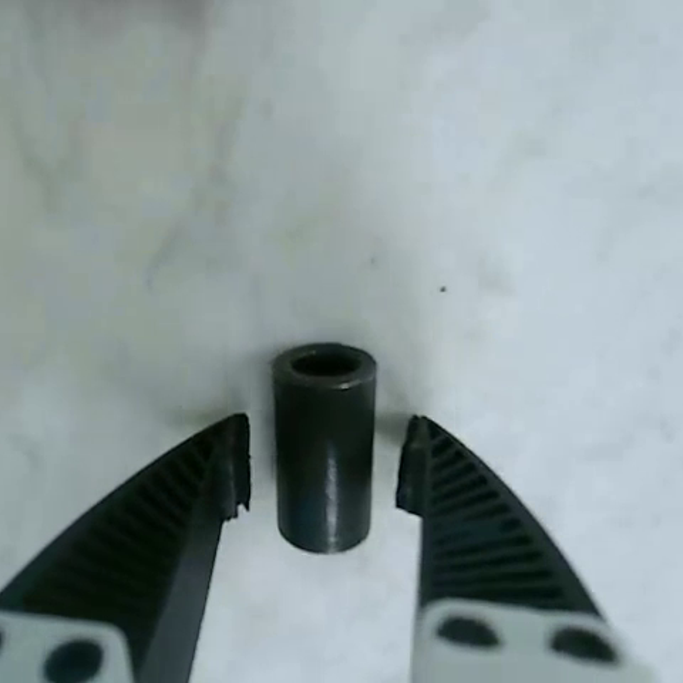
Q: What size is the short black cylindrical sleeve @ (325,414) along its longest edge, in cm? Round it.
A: Roughly 4 centimeters
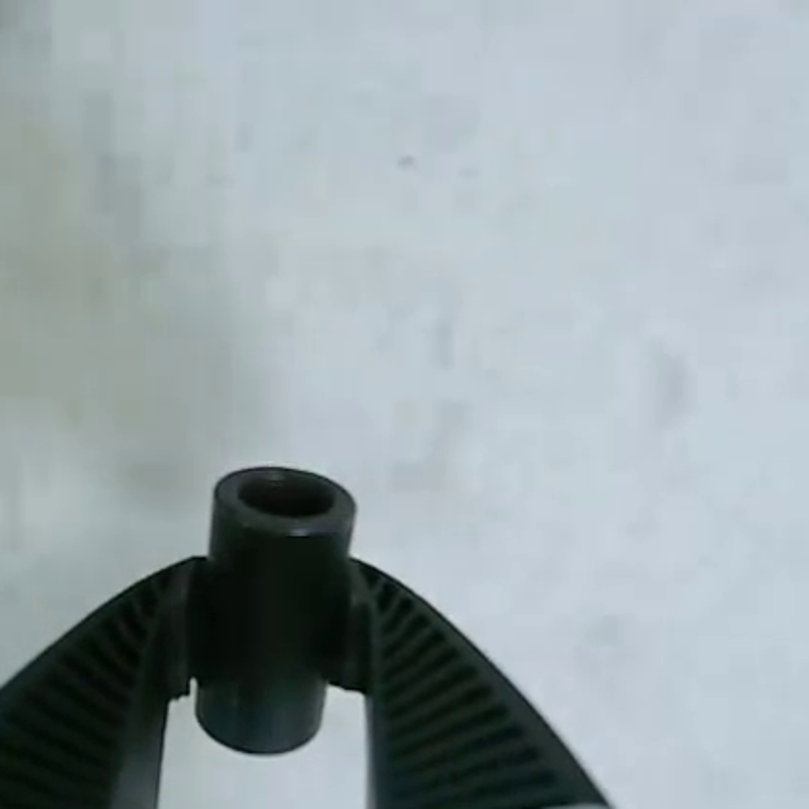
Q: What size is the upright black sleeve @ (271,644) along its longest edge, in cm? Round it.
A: Roughly 4 centimeters
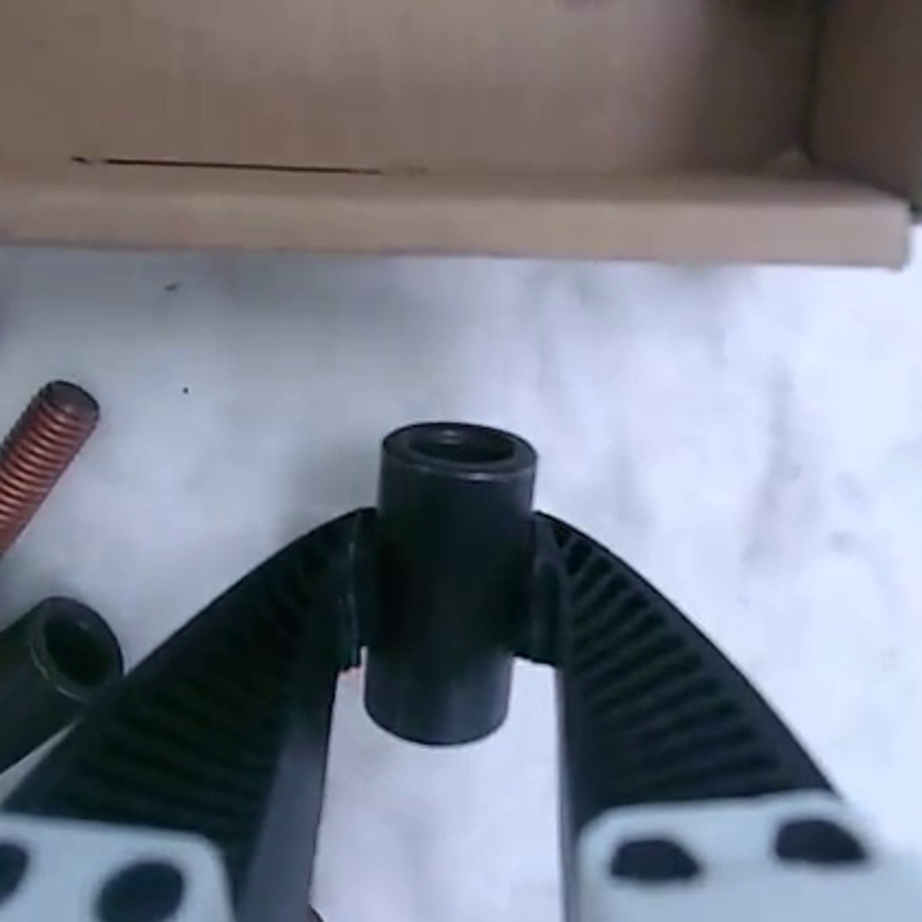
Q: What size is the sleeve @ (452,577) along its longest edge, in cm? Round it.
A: Roughly 4 centimeters
